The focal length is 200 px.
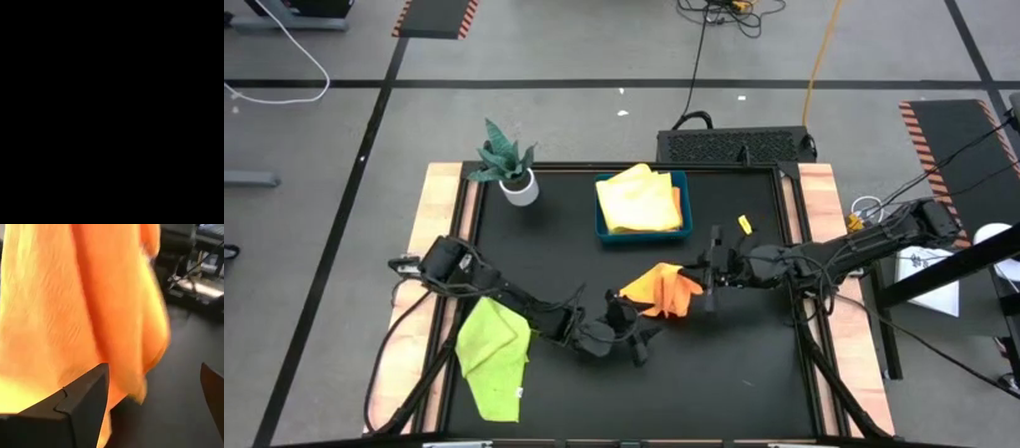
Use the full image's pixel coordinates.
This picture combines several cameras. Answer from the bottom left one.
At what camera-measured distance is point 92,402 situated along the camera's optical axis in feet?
0.26

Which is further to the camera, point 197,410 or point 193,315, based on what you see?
point 193,315

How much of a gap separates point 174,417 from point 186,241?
13.29 inches

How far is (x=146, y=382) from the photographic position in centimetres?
25.3

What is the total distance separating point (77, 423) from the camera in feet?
0.21

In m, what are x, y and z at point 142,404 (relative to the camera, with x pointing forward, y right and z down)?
(0.226, 0.035, 0.078)

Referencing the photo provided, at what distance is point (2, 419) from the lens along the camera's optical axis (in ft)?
0.12

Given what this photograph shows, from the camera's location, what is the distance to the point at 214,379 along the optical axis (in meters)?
0.09

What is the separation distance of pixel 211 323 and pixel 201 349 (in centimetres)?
10.6

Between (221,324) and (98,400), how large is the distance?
389mm

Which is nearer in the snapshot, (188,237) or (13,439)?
(13,439)

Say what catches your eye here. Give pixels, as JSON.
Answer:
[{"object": "cloth", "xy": [74, 317]}]

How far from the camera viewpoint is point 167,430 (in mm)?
203

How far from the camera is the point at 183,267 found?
1.482 feet

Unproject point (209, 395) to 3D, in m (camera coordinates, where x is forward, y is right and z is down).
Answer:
(0.090, 0.046, 0.028)

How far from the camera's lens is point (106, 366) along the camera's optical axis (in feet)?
0.34

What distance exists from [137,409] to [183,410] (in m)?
0.05

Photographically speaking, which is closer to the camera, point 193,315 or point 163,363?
point 163,363
